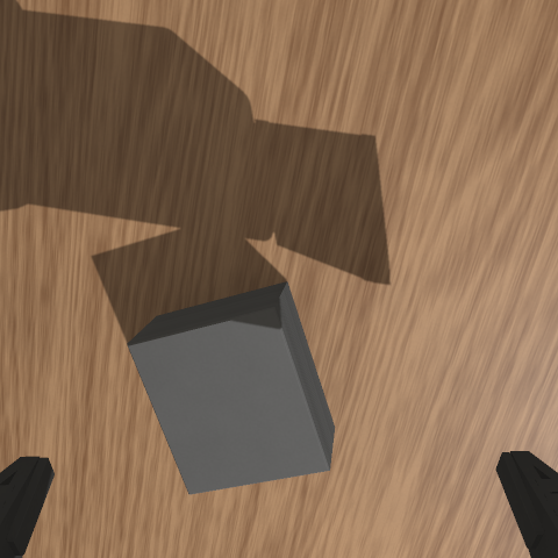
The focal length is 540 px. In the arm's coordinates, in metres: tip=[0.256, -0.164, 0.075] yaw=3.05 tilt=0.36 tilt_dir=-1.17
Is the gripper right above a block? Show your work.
Block: at (236, 391)
Going straight down, the gripper lands at: (291, 405)
Error right in the image ≈ -0.016 m
Error up in the image ≈ 0.003 m
Image right, in the arm's axes = (cos(yaw), sin(yaw)) = (cos(3.05), sin(3.05)) = (-0.996, 0.091)
Image up, in the arm's axes = (-sin(yaw), cos(yaw)) = (-0.091, -0.996)
Move = error right · image right + error up · image up = -0.016 · (-0.996, 0.091) + 0.003 · (-0.091, -0.996) = (0.016, -0.004) m
Goal = tip + move = (0.256, -0.164) + (0.016, -0.004) = (0.272, -0.168) m
Length of the move = √(0.016² + (-0.004)²) = 0.016 m
Lined up (within 0.02 m)? 0.016 < 0.02, so yes
